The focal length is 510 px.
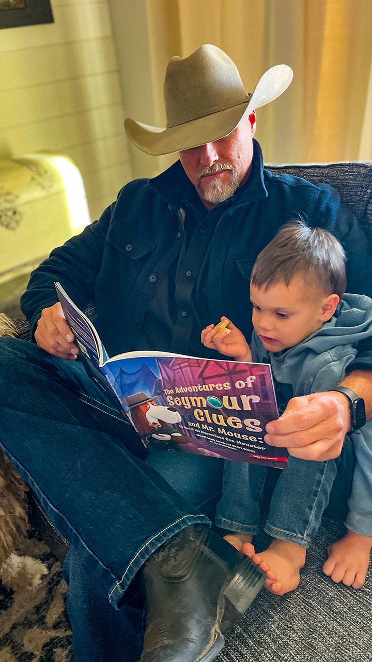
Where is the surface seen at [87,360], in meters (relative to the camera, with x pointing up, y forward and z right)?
(-0.05, 0.91, -0.18)

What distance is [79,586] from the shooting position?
0.79 metres

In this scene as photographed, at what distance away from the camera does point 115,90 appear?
2.24m

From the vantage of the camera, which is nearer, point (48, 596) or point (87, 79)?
point (48, 596)

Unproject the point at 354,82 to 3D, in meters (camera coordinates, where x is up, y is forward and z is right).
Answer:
(0.70, 1.43, 0.48)

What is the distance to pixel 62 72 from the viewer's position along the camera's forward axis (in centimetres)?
207

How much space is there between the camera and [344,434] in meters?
0.75

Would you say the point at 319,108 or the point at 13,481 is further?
the point at 319,108

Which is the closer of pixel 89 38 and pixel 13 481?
pixel 13 481

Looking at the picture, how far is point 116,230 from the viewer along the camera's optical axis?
3.81 feet

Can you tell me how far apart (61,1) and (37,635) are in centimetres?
213

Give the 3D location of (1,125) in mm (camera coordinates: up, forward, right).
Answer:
(802, 1979, -721)

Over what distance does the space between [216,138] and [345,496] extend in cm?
68

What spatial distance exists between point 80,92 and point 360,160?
1.27 m

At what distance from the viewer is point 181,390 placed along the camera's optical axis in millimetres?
740

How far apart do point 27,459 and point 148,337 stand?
405 millimetres

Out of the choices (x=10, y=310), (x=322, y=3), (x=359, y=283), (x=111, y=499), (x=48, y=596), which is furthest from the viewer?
(x=10, y=310)

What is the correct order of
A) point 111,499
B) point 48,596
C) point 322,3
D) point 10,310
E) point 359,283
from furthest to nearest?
point 10,310, point 322,3, point 48,596, point 359,283, point 111,499

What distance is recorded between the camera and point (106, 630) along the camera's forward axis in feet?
2.59

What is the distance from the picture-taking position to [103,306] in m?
1.20

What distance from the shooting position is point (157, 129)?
1.16 m

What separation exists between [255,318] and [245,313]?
11cm

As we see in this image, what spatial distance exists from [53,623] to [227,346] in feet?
2.33
